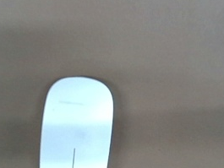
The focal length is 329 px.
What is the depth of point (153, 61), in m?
0.278
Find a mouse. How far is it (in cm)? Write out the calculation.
Position in the image: (76, 138)
Edge pixels: (40, 134), (111, 141)
Size in pixels = √((111 - 40)² + (141 - 134)²) = 71 px
Real size ≈ 6.2 cm
Distance = focal length × real size / size in pixels = 329 × 6.2 / 71 = 28.7 cm
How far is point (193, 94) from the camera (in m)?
0.284
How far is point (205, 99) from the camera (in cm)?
28.5
